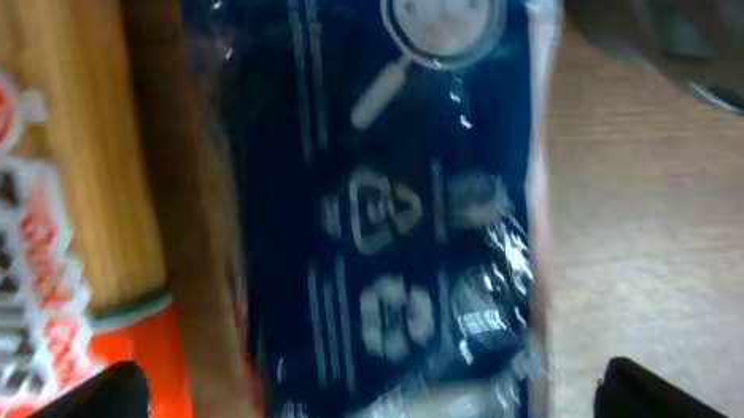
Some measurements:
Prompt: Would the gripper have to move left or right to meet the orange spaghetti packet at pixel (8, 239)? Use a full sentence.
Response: Aligning the TCP with the orange spaghetti packet at pixel (8, 239) requires a shift to the left.

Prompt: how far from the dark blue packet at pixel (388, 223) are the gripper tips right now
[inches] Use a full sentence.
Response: The gap between the jaw tips and the dark blue packet at pixel (388, 223) is about 1.5 inches.

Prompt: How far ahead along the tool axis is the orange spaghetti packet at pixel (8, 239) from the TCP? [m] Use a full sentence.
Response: For the fingertips to be even with the orange spaghetti packet at pixel (8, 239), the arm must advance 0.020 metres.

